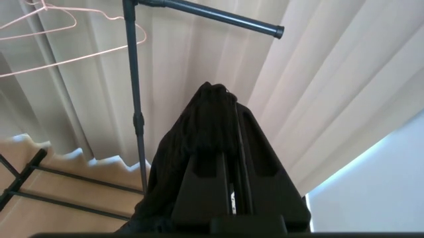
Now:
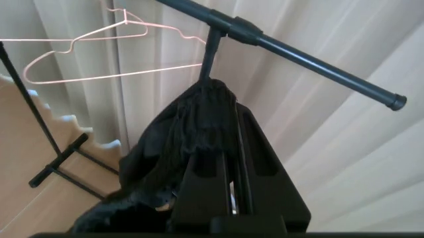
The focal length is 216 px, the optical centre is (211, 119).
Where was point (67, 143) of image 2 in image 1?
[24, 162]
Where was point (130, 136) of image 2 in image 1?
[89, 139]
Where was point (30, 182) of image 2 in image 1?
out of view
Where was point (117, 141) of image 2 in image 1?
[79, 148]
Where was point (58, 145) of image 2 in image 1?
[15, 167]
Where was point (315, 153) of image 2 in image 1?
[259, 106]
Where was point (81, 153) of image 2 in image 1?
[42, 169]
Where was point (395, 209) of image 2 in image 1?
[336, 140]
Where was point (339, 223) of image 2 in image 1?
[300, 169]
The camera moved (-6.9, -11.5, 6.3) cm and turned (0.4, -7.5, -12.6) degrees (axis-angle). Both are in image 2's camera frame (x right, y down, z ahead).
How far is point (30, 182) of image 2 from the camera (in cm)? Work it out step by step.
Match in image 1: out of view, so can't triangulate
Depth by eye ≈ 118.6 cm
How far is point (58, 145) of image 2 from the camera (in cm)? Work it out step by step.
Match in image 1: (15, 167)
Lens distortion: small
With the camera's turn undone = (15, 167) rotated by (-0.4, 7.5, 12.6) degrees = (56, 127)
Disparity in y = 127 − 145 = -18 px
Pixels from centre = 127 − 119 = 8 px
Depth = (focal length × move down − pixels from centre × move ahead) / disparity = (216 × (-11.5) − 8 × 6.3) / (-18) = (-2484 − 50.4) / (-18) = -2534.4 / (-18) = 140.8 cm
